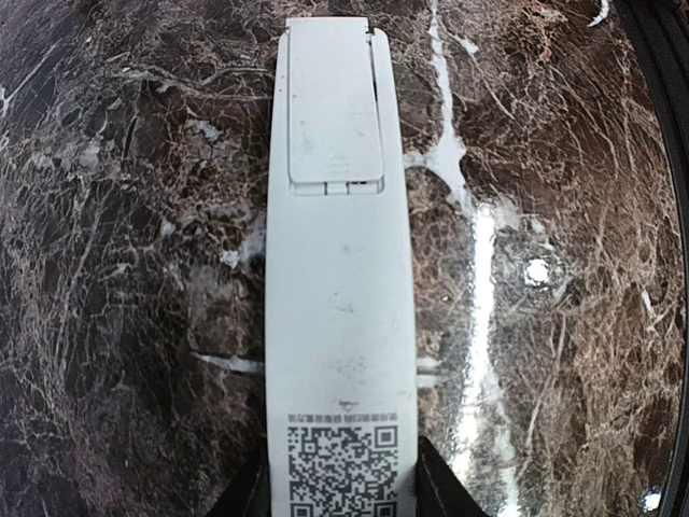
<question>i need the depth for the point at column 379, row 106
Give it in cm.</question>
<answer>around 9.4 centimetres</answer>
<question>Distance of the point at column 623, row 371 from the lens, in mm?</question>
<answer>around 98 millimetres</answer>
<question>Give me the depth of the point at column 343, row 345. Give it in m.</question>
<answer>around 0.081 metres</answer>
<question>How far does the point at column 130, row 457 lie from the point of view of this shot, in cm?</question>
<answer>around 9.5 centimetres</answer>
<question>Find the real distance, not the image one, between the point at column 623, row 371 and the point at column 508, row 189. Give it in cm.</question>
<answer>around 7.7 centimetres</answer>
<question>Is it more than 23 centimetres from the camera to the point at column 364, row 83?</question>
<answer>nope</answer>
